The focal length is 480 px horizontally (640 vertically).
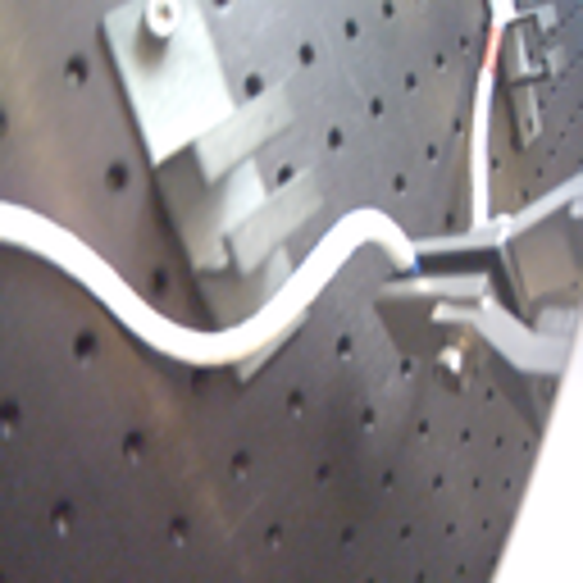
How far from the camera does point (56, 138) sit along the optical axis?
0.108 meters

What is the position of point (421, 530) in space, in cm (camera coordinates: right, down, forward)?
(5.5, 7.8, 19.6)

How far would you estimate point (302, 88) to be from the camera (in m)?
0.153

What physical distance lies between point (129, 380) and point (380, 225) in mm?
73

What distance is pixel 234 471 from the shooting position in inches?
5.71

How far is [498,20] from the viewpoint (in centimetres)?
21.9

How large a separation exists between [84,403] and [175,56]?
0.243 ft

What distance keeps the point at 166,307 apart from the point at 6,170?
5.1cm

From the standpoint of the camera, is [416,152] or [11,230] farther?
[416,152]

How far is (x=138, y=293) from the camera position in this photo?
0.403 feet

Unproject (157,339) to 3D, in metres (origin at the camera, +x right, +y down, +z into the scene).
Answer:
(-0.035, 0.009, 0.119)

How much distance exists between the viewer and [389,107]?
178mm

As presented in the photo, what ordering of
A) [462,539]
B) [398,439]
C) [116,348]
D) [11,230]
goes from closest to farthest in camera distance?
[11,230] < [116,348] < [398,439] < [462,539]

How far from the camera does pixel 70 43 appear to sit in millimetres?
109

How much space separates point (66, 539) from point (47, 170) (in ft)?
0.236

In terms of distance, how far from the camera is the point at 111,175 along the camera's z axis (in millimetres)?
129

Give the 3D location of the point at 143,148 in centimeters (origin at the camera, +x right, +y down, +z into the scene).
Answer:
(-4.1, -3.0, 12.2)

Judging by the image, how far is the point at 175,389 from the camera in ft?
0.424

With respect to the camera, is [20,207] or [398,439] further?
[398,439]

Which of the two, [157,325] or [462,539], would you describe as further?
[462,539]

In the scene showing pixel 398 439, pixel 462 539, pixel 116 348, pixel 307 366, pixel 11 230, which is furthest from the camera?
pixel 462 539

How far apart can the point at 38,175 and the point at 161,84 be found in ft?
0.123

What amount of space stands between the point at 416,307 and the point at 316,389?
5.0 cm
